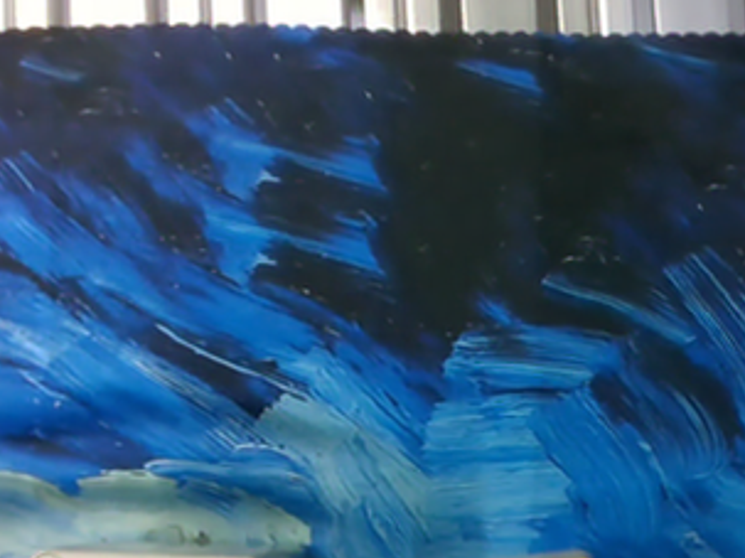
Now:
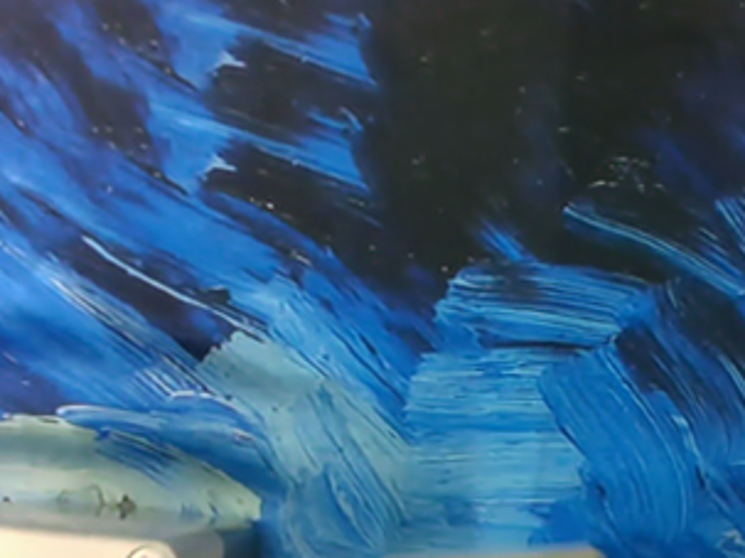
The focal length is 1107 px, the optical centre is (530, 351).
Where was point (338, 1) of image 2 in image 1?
[351, 125]
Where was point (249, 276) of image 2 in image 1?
[292, 349]
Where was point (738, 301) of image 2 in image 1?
[686, 347]
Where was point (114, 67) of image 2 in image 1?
[175, 187]
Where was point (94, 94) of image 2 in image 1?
[160, 210]
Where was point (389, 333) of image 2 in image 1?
[408, 388]
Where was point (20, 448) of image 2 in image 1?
[115, 498]
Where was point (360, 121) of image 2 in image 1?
[375, 220]
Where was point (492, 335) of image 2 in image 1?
[490, 385]
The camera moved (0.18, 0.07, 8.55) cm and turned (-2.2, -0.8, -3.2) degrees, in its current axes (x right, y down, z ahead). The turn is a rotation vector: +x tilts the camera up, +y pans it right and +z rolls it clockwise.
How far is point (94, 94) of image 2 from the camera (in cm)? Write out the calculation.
In image 1: (160, 210)
Lens distortion: small
Without the rotation = (160, 210) rotated by (2.2, 0.8, 3.2) degrees = (185, 147)
Disparity in x = 185 − 94 = 91 px
Pixels from centre = 185 − 530 = -345 px
Depth = (focal length × move right − pixels from centre × move ahead) ÷ disparity = (1107 × 0.18 − (-345) × 8.55) ÷ 91 = (199.26 − (-2949.75)) ÷ 91 = 3149.01 ÷ 91 = 34.6 cm
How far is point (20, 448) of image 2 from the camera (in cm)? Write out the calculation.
In image 1: (115, 498)
Lens distortion: small
Without the rotation = (115, 498) rotated by (2.2, 0.8, 3.2) degrees = (128, 432)
Disparity in x = 128 − 20 = 108 px
Pixels from centre = 128 − 530 = -402 px
Depth = (focal length × move right − pixels from centre × move ahead) ÷ disparity = (1107 × 0.18 − (-402) × 8.55) ÷ 108 = (199.26 − (-3437.1)) ÷ 108 = 3636.36 ÷ 108 = 33.7 cm
